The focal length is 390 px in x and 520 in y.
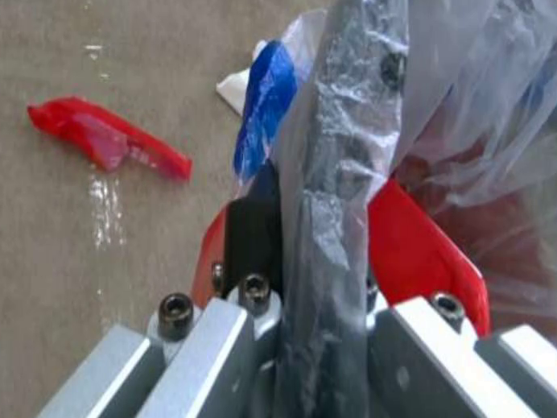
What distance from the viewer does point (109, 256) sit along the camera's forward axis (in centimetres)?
50.2

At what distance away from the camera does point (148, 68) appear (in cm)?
65.4

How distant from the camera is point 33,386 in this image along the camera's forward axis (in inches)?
15.99

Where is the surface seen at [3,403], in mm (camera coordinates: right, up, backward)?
(-284, -151, -386)

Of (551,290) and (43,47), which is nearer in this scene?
(551,290)

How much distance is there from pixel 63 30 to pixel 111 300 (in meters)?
0.344

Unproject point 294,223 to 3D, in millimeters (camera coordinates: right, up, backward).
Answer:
(4, -3, -104)

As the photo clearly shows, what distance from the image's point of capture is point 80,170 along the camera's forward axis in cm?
52.1

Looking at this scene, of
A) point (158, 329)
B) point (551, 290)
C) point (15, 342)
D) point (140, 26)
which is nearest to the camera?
point (158, 329)

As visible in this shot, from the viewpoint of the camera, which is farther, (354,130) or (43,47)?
(43,47)

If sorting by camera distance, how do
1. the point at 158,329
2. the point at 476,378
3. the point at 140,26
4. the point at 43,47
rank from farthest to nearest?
1. the point at 140,26
2. the point at 43,47
3. the point at 158,329
4. the point at 476,378

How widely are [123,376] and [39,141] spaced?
528mm

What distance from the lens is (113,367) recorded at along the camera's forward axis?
0.077 metres

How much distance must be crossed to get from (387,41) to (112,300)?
463 mm

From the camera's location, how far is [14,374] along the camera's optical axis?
0.400m

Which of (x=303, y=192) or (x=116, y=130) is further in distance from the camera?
(x=116, y=130)

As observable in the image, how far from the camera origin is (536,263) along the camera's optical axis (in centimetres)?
21.7

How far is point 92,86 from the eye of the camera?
0.581 meters

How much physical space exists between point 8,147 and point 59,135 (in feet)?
0.205

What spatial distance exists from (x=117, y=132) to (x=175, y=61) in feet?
0.686

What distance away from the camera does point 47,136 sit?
51.2cm

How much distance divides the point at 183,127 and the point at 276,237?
0.566 metres

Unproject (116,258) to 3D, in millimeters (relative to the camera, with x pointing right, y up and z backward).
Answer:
(-215, -49, -507)
